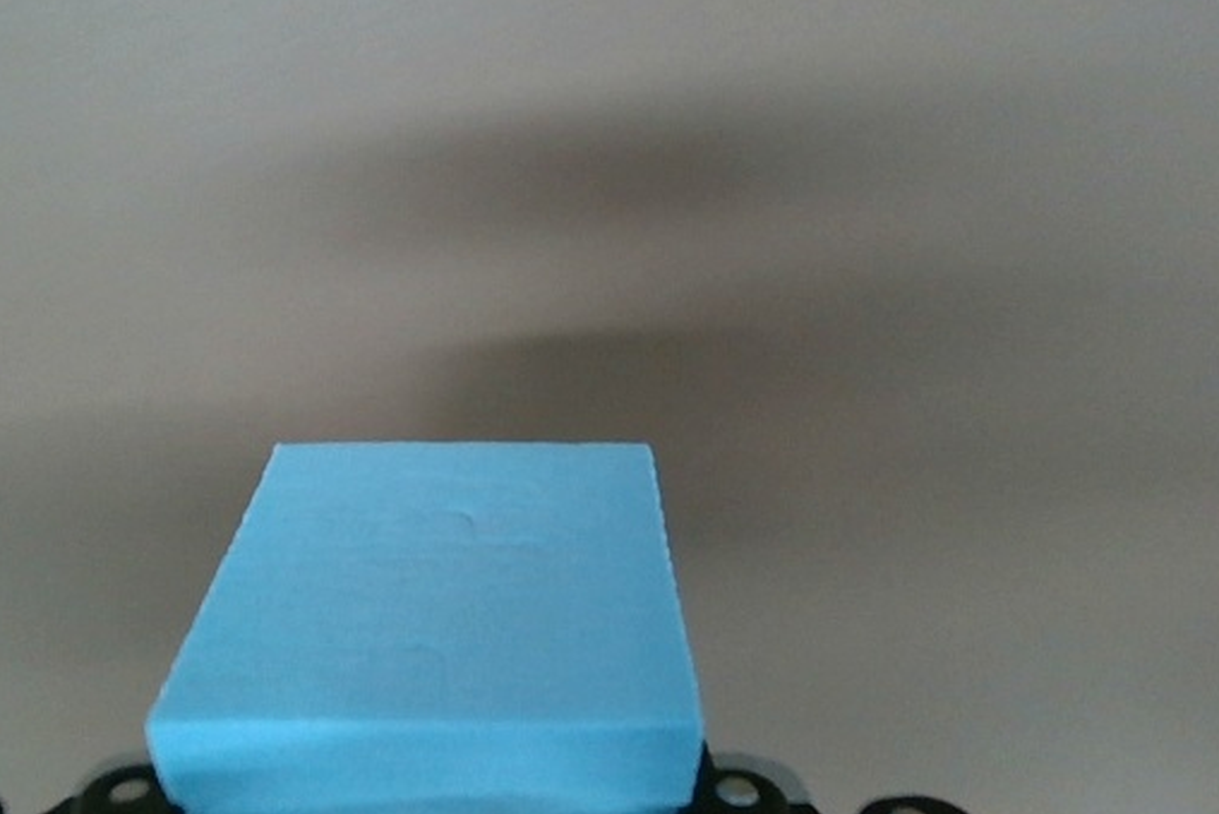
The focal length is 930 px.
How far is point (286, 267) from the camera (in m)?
0.233
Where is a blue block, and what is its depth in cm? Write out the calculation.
Pixel: (433, 654)
Opposite edges: (169, 677), (694, 677)
Apparent span = 694 - 169 = 525 px
True span: about 6.3 cm
Depth = focal length * true span / apparent span = 930 * 6.3 / 525 = 11.2 cm
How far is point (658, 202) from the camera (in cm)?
23.1
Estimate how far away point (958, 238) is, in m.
0.238
